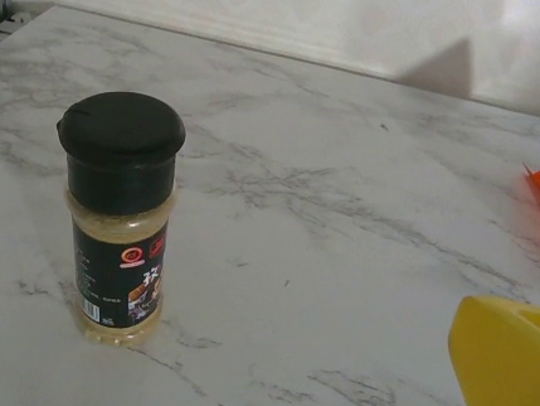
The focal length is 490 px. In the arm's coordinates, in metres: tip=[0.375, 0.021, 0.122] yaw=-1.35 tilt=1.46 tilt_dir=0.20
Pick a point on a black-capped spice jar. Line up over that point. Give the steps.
Black-capped spice jar: at (121, 217)
Going straight down, the gripper lands: below the image
Offset right in the image ≈ -0.023 m
Offset up in the image ≈ 0.063 m
Image right, in the arm's axes = (cos(yaw), sin(yaw)) = (cos(-1.35), sin(-1.35)) = (0.219, -0.976)
Image up, in the arm's axes = (-sin(yaw), cos(yaw)) = (0.976, 0.219)
Move = offset right × image right + offset up × image up = -0.023 × (0.219, -0.976) + 0.063 × (0.976, 0.219) = (0.056, 0.036) m
Goal = tip + move = (0.375, 0.021) + (0.056, 0.036) = (0.431, 0.057) m
Distance to move = √(0.056² + 0.036²) = 0.067 m
Lined up to begin with (within 0.02 m)? 0.067 ≥ 0.02, so no
